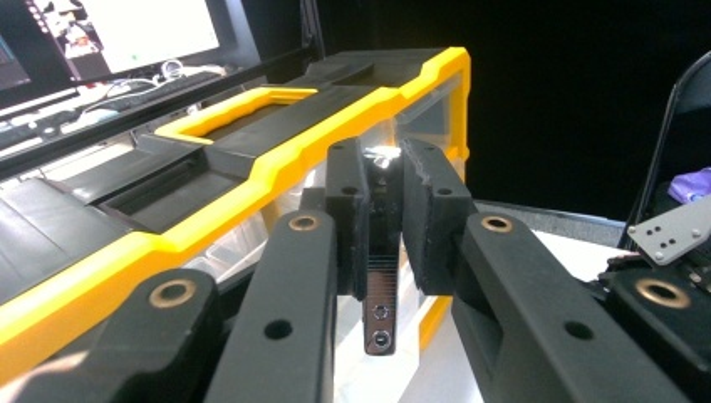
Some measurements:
(1) Q: distance between pixel (24,133) and pixel (49,205) (inches)? Reply in plain English.
Solution: The straight-line distance between pixel (24,133) and pixel (49,205) is 47.9 in.
(2) is the thin metal strip at pixel (383,259) closer than 2 in to the camera
Solution: No
(3) Give an estimate of the distance between the thin metal strip at pixel (383,259) and pixel (445,385). Give it in inches. Reply in plain English.
Solution: The 3D distance between the thin metal strip at pixel (383,259) and pixel (445,385) comes to 13.8 in.
